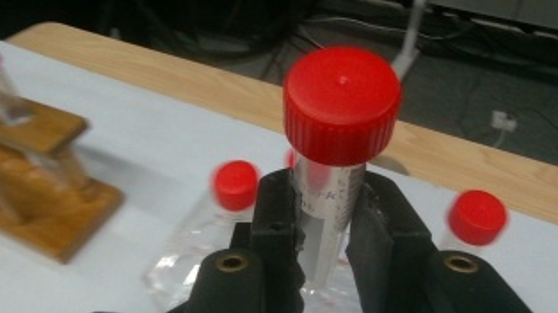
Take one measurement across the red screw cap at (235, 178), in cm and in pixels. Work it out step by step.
Physical span ~ 2.1 cm
Edges: (235, 160), (235, 210)
Span in pixels = 210 - 160 = 50 px
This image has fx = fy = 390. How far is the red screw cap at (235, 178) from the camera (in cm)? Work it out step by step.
Distance from the camera = focal length * physical span / span in pixels = 390 * 2.1 / 50 = 16.4 cm
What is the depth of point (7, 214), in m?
0.271
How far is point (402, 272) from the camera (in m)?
0.074
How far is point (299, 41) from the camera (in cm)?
174.3
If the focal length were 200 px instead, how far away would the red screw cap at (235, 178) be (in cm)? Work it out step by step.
Distance from the camera = focal length * physical span / span in pixels = 200 * 2.1 / 50 = 8.4 cm
